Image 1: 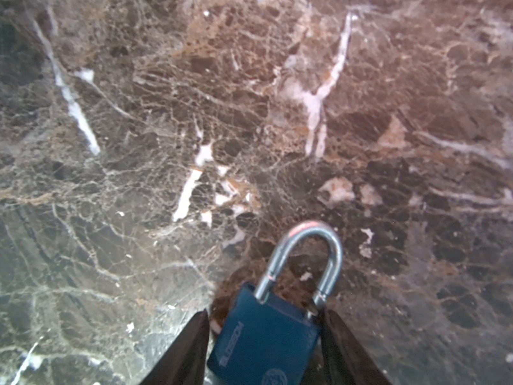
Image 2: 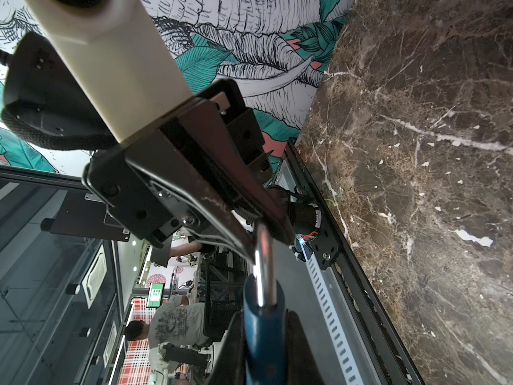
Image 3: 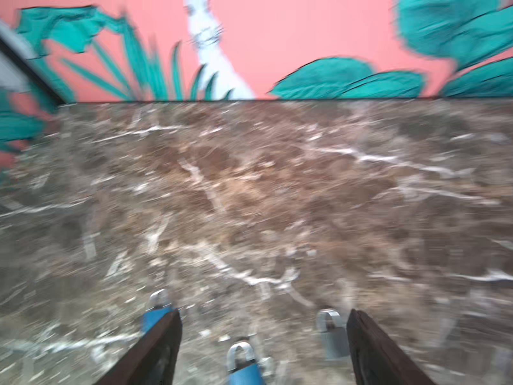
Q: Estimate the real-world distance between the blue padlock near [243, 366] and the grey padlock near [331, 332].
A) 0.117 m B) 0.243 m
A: A
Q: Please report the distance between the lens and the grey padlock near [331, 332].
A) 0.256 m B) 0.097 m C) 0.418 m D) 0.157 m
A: A
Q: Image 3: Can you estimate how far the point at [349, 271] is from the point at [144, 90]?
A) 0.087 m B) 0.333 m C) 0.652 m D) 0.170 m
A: C
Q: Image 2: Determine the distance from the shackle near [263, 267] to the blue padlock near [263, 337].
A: 0.019 m
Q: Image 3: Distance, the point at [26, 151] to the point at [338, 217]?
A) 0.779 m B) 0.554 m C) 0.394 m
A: A
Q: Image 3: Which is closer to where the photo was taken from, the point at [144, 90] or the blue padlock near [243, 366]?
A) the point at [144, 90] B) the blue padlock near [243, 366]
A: B
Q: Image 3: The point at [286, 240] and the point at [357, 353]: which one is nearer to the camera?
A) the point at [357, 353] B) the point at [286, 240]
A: A
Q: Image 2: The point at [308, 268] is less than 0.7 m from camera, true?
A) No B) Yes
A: B
